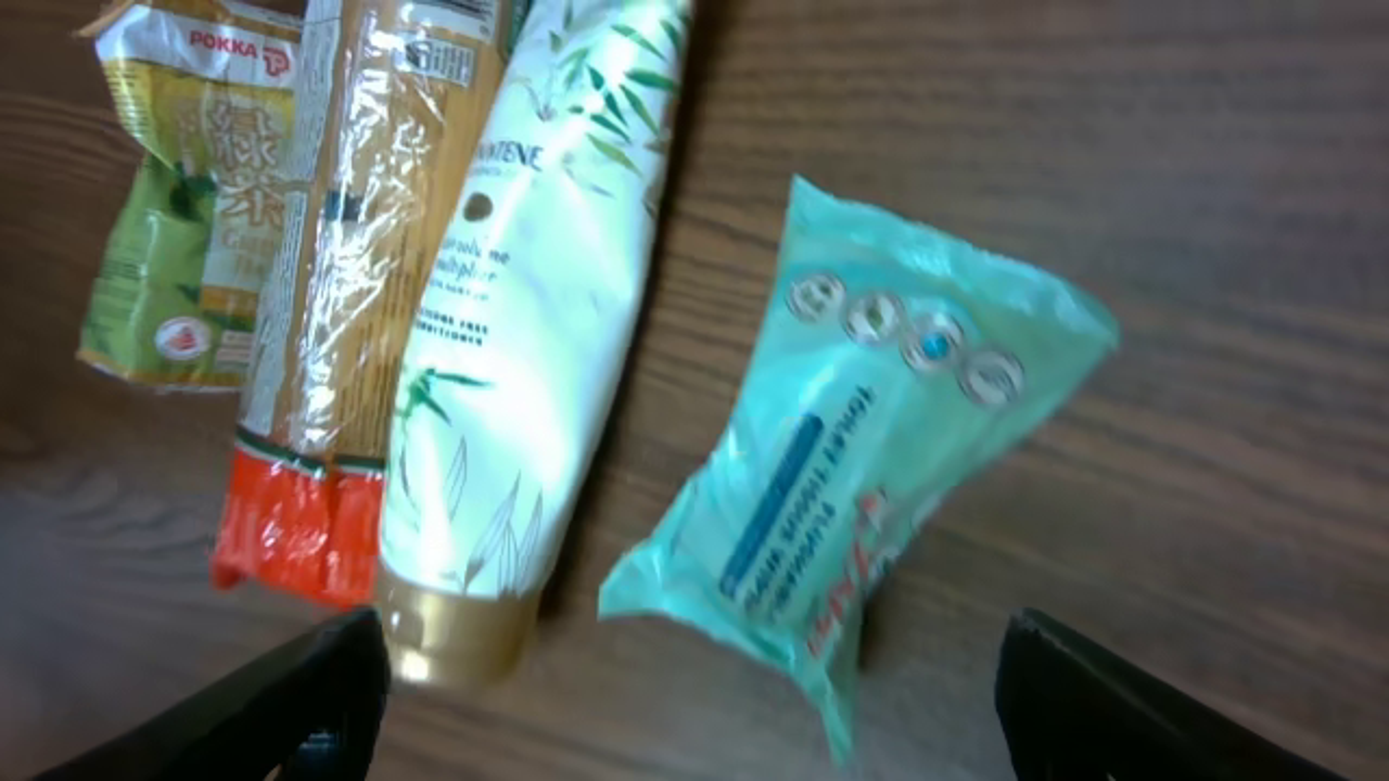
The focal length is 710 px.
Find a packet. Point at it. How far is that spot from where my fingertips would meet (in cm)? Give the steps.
Where the fingertips would meet: pixel (686, 645), depth: about 9.5 cm
Packet: pixel (927, 343), depth: about 16.2 cm
Ahead = object depth - fingertip depth = 16.2 - 9.5 = 6.7 cm
Right of the fingertips: about 5.6 cm
Down from the fingertips: about -4.5 cm
Distance = sqrt(ahead^2 + right^2 + down^2) = sqrt(6.7^2 + 5.6^2 + (-4.5)^2) = 9.8 cm
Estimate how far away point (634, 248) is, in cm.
19.8
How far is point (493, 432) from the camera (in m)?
0.19
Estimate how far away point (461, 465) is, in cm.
19.2
